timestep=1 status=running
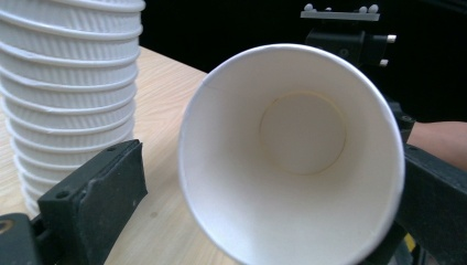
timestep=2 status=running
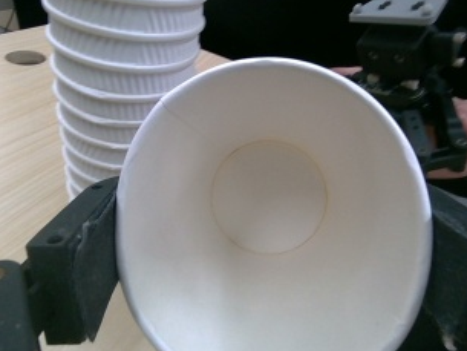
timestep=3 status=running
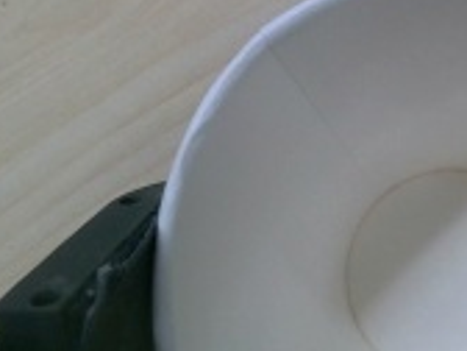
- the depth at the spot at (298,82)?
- 9 centimeters
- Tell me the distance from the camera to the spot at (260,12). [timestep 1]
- 84 centimeters
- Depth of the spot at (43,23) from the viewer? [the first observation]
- 11 centimeters
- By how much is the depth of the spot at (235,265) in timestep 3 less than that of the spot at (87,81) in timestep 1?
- 5 centimeters
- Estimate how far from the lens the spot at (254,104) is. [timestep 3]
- 8 centimeters
